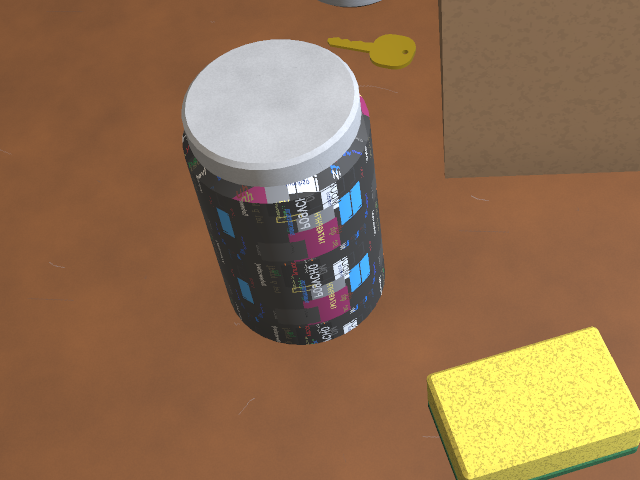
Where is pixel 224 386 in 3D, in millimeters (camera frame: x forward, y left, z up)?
(542, 49, -75)

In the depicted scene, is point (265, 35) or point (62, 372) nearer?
point (62, 372)

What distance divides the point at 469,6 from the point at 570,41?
0.184 ft

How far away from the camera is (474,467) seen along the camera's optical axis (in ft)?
1.541

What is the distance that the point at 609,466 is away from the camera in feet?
1.623

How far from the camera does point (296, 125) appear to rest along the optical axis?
450 mm

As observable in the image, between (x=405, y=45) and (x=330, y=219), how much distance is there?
23.8cm

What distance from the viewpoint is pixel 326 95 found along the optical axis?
18.05 inches

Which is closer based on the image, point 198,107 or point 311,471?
point 198,107

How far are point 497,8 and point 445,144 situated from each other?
0.100m

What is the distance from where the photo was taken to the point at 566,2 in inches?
19.74

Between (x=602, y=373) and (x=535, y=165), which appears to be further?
(x=535, y=165)

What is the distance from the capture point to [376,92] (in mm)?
656

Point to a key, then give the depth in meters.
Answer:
[382,50], 0.673 meters

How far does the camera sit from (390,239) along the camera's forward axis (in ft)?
1.926

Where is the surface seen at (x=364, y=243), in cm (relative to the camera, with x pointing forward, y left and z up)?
(50.6, -2.1, -0.2)

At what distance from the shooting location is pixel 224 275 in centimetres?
53.2

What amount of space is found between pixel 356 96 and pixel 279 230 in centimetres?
6.8
